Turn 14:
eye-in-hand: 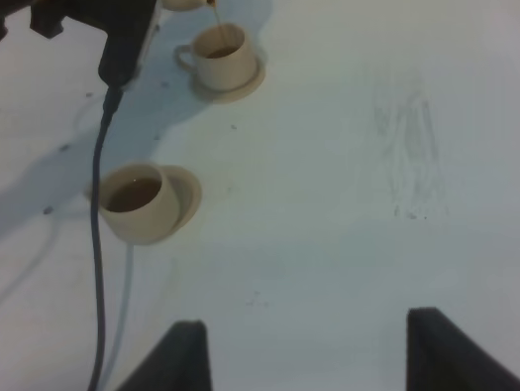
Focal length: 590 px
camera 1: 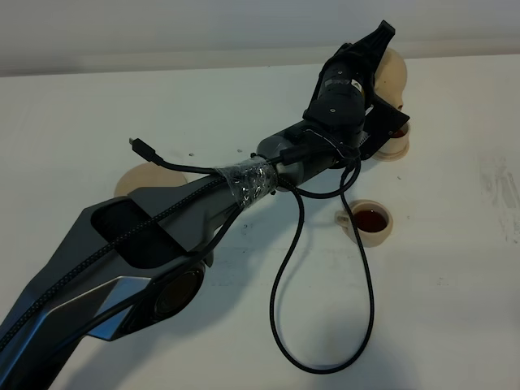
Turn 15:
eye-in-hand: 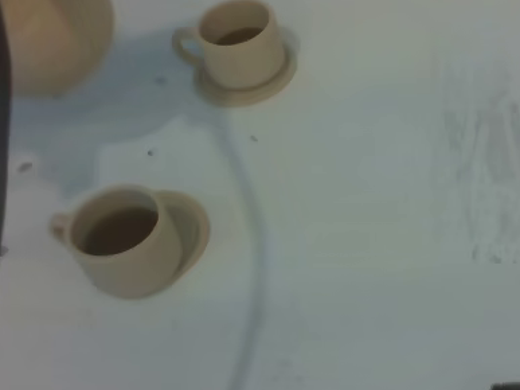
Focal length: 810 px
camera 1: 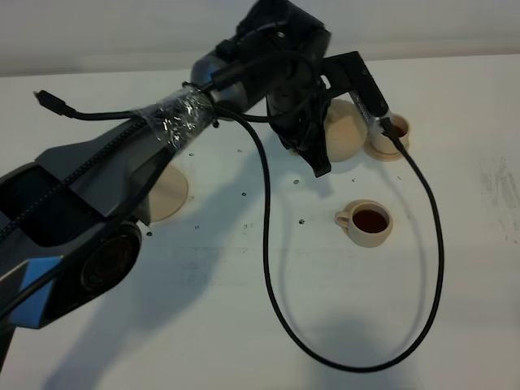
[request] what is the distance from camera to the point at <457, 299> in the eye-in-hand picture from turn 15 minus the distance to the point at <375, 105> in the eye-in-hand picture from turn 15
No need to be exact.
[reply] -0.11 m
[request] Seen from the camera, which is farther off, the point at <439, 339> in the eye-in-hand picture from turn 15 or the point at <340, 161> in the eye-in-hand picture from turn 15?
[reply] The point at <340, 161> in the eye-in-hand picture from turn 15
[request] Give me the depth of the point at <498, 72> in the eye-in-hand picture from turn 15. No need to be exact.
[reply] 0.50 m
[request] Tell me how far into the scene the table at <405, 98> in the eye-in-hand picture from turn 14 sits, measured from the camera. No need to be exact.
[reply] 0.48 m
